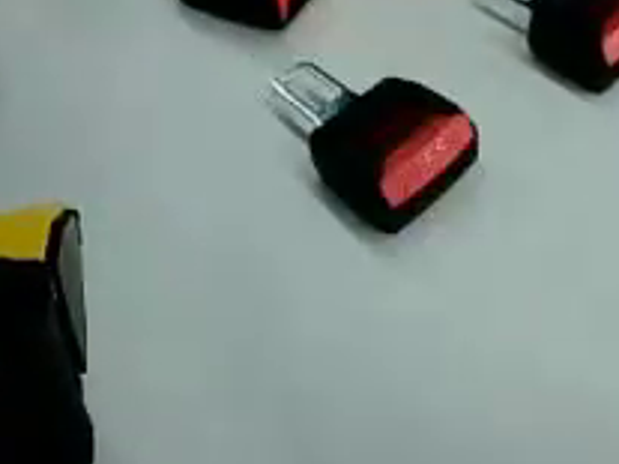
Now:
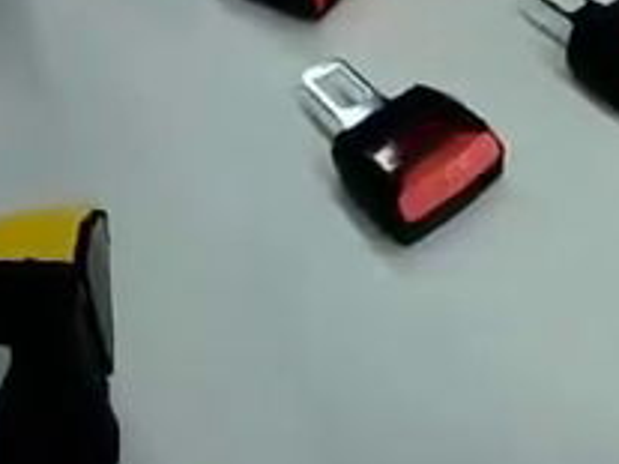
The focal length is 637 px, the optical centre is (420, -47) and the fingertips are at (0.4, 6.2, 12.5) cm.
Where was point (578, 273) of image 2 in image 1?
[562, 245]
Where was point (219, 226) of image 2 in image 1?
[201, 230]
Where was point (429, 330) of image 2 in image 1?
[415, 319]
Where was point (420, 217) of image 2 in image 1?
[402, 202]
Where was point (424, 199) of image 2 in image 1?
[404, 184]
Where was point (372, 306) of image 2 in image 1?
[357, 298]
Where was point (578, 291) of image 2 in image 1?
[564, 262]
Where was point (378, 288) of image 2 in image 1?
[362, 280]
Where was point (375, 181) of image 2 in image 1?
[353, 172]
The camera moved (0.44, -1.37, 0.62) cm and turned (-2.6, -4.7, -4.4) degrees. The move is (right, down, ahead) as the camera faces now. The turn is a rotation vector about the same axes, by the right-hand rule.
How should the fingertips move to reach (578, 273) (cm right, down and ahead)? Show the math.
Same point in image 1: (562, 245)
Lens distortion: too large to triangulate
Estimated depth ≈ 19.4 cm
Right of the camera ≈ 5.4 cm
Down from the camera ≈ 11.0 cm
Offset = (right, down, depth) - fingertips = (5.4, 11.0, 19.4) - (0.4, 6.2, 12.5) = (5.0, 4.8, 6.9) cm
Would the fingertips close on that exact spot? no
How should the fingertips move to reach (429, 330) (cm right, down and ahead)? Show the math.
Same point in image 1: (415, 319)
Lens distortion: too large to triangulate
Estimated depth ≈ 17.9 cm
Right of the camera ≈ 0.3 cm
Down from the camera ≈ 12.1 cm
Offset = (right, down, depth) - fingertips = (0.3, 12.1, 17.9) - (0.4, 6.2, 12.5) = (-0.1, 5.9, 5.4) cm
Would the fingertips close on that exact spot? no
